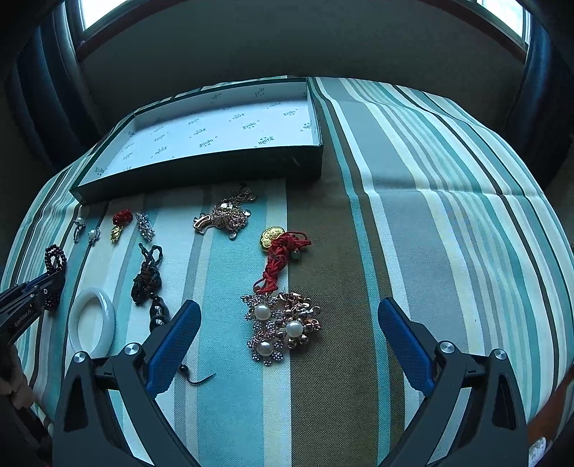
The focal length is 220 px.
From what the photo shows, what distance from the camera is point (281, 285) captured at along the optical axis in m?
0.140

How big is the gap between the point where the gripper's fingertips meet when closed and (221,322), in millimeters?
47

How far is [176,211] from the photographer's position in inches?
7.21

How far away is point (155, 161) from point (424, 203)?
1.016ft

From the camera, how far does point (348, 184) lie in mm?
185

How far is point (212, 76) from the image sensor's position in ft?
1.611

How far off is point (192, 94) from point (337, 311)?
38.4 cm

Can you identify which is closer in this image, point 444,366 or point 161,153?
point 444,366

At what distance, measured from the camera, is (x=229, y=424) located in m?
0.093

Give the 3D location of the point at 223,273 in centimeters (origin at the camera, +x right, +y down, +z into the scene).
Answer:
(-4.6, 2.3, 14.8)

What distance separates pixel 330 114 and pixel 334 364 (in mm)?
294

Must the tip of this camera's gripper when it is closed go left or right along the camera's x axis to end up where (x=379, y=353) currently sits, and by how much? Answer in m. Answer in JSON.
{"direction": "right", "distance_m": 0.053}

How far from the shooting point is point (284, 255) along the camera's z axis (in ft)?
0.469

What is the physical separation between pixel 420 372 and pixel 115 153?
1.483ft

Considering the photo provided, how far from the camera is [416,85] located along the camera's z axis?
45.0 cm

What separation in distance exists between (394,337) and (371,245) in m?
0.076

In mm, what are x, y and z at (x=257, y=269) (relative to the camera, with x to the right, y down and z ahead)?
(-22, 19, 149)

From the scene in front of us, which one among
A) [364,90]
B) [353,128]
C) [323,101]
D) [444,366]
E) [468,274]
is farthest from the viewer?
[364,90]

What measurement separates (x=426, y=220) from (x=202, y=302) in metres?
0.185

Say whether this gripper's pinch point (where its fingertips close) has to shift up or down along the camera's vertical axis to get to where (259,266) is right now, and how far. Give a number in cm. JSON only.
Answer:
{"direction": "up", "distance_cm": 1.9}

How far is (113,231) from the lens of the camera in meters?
0.170

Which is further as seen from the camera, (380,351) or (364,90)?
(364,90)

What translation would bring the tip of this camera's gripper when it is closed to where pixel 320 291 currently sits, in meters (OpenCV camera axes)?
(0.019, -0.005, 0.007)

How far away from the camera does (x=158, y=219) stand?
180mm

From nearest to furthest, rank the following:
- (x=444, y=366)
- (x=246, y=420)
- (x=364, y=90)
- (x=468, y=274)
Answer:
(x=444, y=366) → (x=246, y=420) → (x=468, y=274) → (x=364, y=90)

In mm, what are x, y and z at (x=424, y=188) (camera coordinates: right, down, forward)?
(133, -51, 183)
